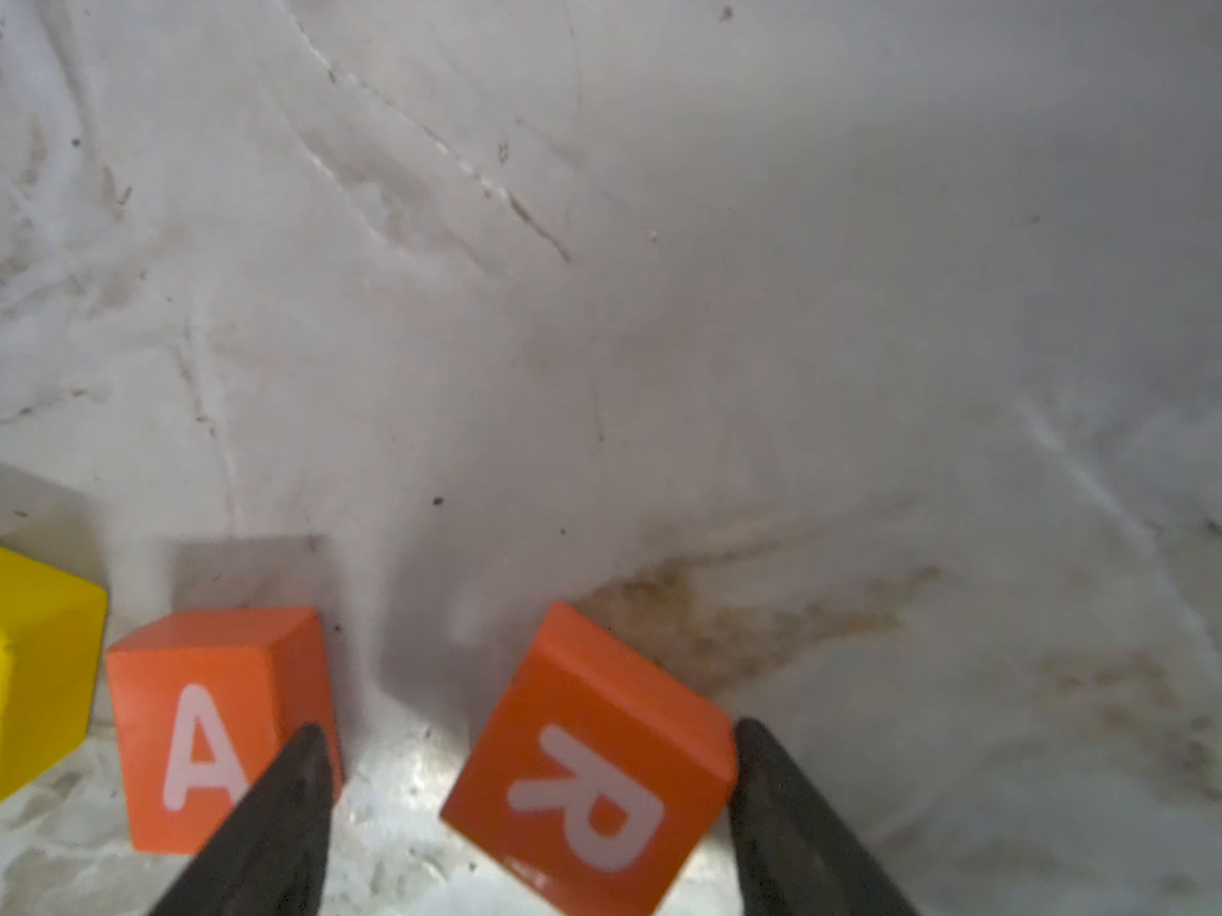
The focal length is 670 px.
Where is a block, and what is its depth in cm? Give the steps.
Position in the image: (208, 735)
Edges: (118, 743), (333, 712)
Size in pixels = √((333 - 118)² + (743 - 712)²) = 217 px
True size ≈ 3.2 cm
Distance = focal length × true size / size in pixels = 670 × 3.2 / 217 = 9.9 cm
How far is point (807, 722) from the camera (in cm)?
9.5
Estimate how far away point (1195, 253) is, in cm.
8.2
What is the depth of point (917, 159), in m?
0.088
